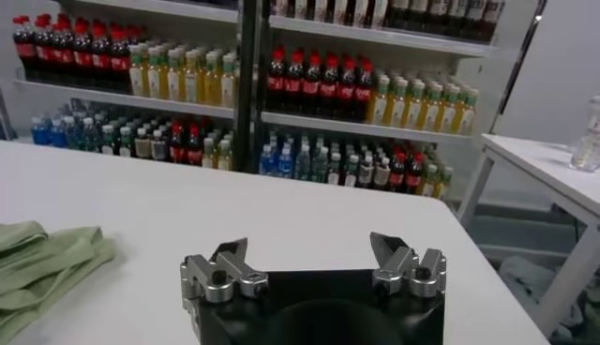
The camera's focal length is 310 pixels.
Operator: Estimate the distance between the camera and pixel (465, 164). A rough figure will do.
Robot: 1497 millimeters
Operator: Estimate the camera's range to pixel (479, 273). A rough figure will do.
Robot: 424 millimeters
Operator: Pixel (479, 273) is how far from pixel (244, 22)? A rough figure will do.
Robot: 1009 millimeters
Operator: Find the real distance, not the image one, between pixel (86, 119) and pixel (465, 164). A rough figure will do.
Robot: 1728 millimeters
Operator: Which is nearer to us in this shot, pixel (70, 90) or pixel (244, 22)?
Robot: pixel (244, 22)
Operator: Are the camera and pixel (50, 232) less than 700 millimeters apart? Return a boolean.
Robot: true
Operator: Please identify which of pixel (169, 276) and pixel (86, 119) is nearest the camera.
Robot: pixel (169, 276)
